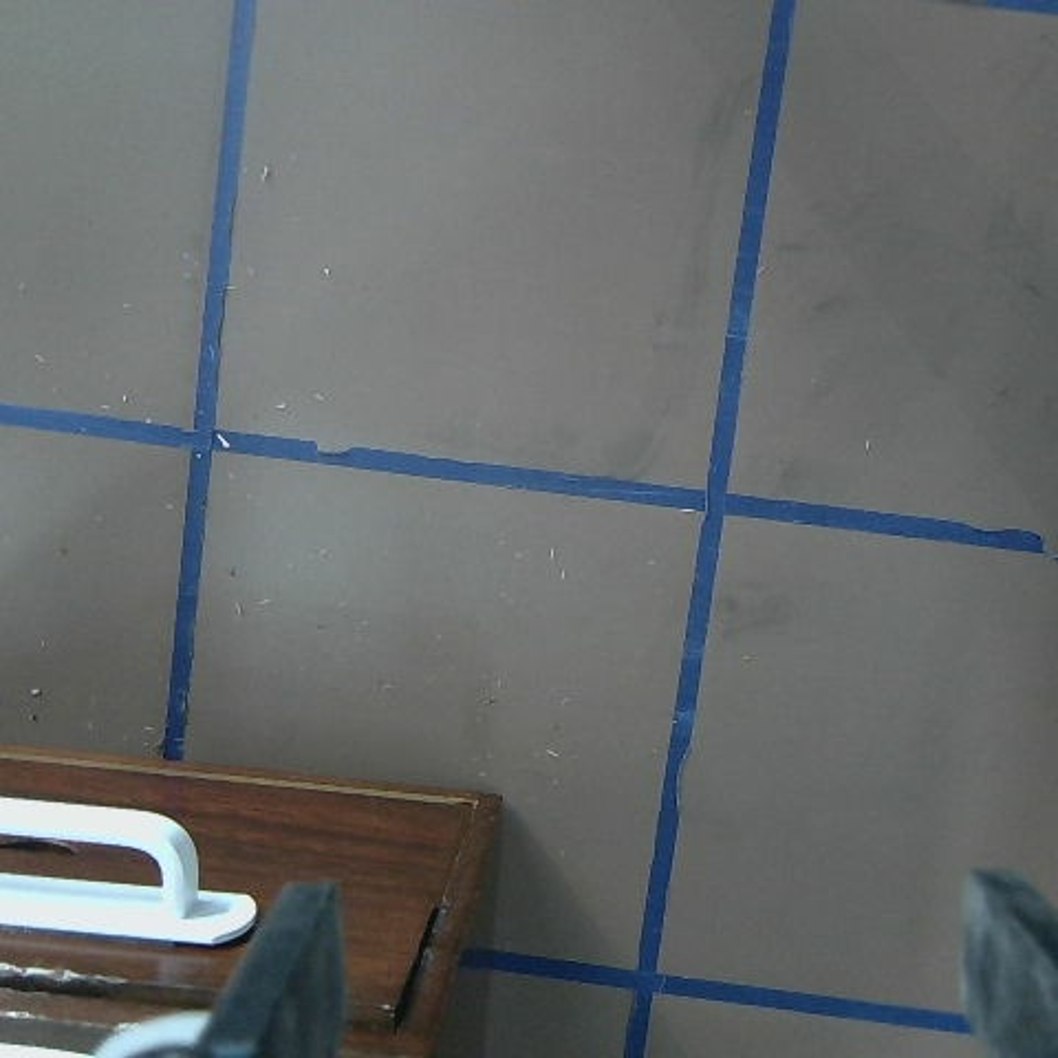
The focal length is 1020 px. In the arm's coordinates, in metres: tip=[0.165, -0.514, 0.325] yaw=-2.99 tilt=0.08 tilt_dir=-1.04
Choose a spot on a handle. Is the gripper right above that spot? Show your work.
Handle: at (170, 913)
Spot straight below the gripper: (620, 631)
Offset right in the image ≈ -0.166 m
Offset up in the image ≈ -0.083 m
Image right, in the arm's axes = (cos(yaw), sin(yaw)) = (cos(-2.99), sin(-2.99)) = (-0.989, -0.151)
Image up, in the arm's axes = (-sin(yaw), cos(yaw)) = (0.151, -0.989)
Move = offset right × image right + offset up × image up = -0.166 × (-0.989, -0.151) + (-0.083) × (0.151, -0.989) = (0.152, 0.107) m
New position = tip + move = (0.165, -0.514) + (0.152, 0.107) = (0.317, -0.407) m
Length of the move = √(0.152² + 0.107²) = 0.186 m
Lined up (within 0.02 m)? 0.186 ≥ 0.02, so no
